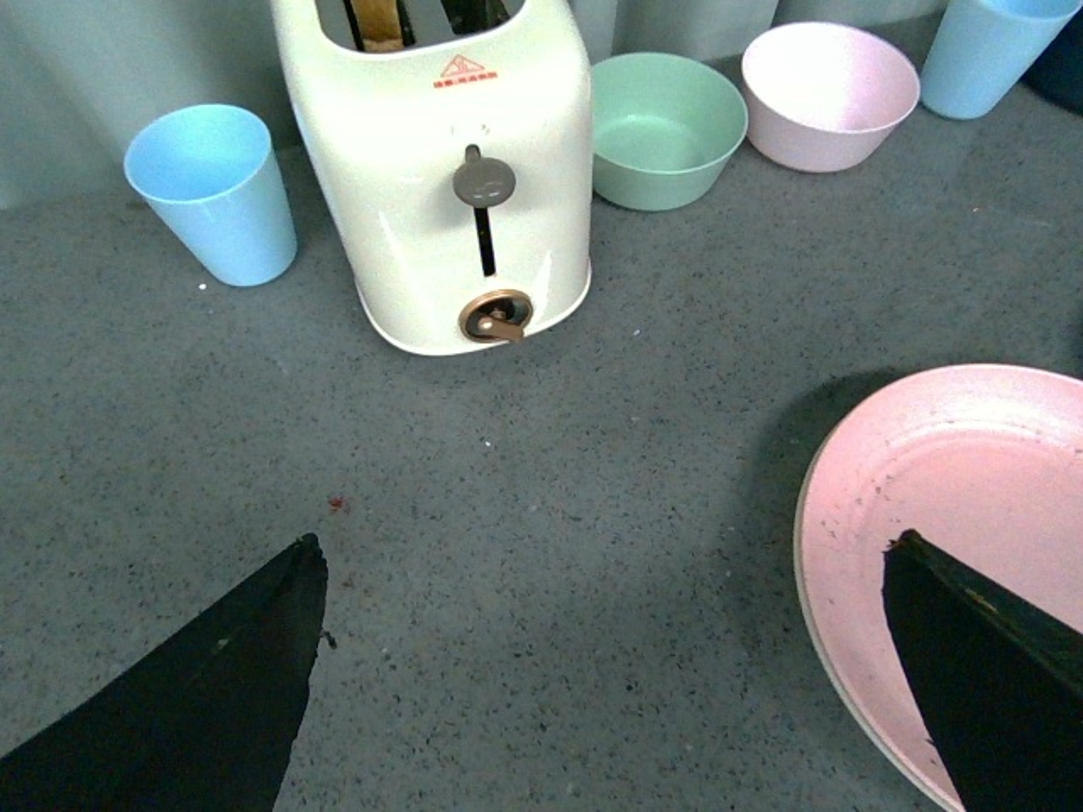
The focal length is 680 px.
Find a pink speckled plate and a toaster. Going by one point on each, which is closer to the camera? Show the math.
Pink speckled plate: at (965, 455), depth ≈ 35.4 cm
Toaster: at (445, 122), depth ≈ 26.3 cm
Depths: 26.3 < 35.4
Closer to the camera: toaster
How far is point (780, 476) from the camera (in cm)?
36.0
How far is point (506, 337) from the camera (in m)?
0.357
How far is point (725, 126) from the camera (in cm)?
45.9
